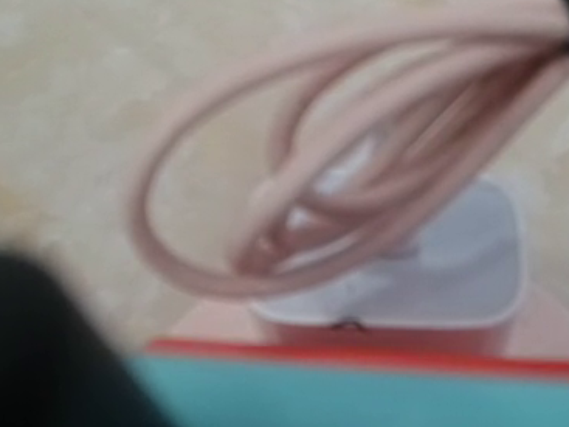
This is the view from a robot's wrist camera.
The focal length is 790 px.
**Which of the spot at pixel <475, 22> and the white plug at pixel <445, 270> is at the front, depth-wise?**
The spot at pixel <475, 22>.

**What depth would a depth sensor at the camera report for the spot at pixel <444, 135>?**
8.7 cm.

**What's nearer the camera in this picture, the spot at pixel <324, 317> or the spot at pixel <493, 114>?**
The spot at pixel <493, 114>.

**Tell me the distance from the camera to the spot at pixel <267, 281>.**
9.7 cm.

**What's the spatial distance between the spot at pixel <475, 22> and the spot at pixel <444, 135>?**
1.5 cm.

